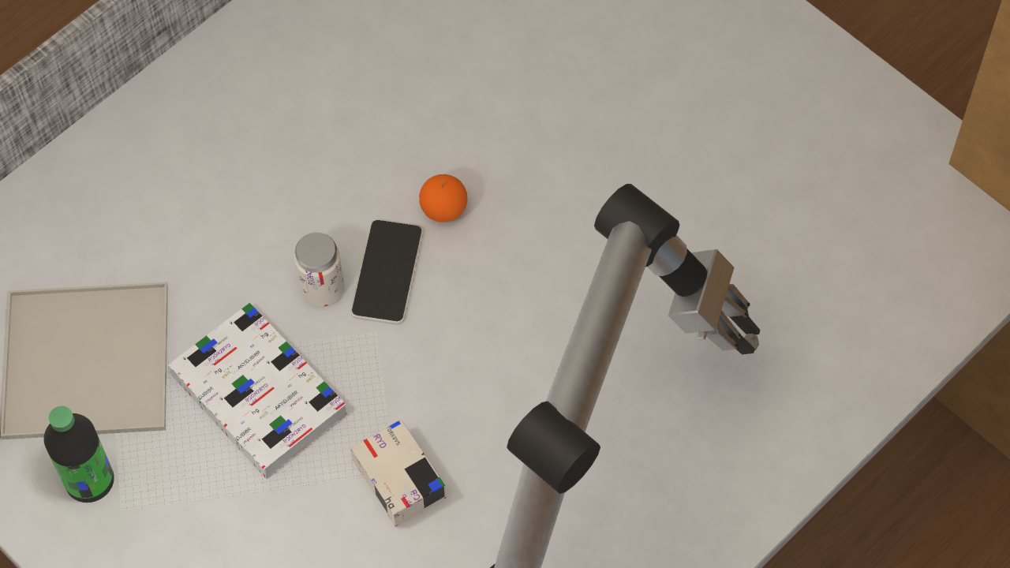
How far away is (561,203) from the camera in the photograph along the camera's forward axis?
10.215 feet

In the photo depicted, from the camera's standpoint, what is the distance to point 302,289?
3014 mm

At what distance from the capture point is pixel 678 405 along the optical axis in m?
2.96

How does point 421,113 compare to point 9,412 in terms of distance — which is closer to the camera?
point 9,412

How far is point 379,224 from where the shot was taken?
309.2 cm

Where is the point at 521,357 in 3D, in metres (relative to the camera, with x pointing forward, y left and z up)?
(3.000, -0.022, -0.101)

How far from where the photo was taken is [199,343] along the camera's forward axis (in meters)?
2.98

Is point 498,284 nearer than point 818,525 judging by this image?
Yes

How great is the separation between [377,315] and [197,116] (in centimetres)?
42.8

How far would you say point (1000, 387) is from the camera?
346.3cm

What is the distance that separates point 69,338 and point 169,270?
169 millimetres

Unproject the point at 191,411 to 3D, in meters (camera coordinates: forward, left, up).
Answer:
(2.967, 0.425, -0.173)

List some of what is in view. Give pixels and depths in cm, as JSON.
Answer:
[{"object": "bottle", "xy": [78, 455], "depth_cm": 278.2}, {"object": "box", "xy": [398, 472], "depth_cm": 287.4}]

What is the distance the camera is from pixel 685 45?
3238 mm

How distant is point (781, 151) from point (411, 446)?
2.328 ft

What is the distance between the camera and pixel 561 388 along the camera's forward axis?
242.8 centimetres

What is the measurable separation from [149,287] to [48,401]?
0.21m
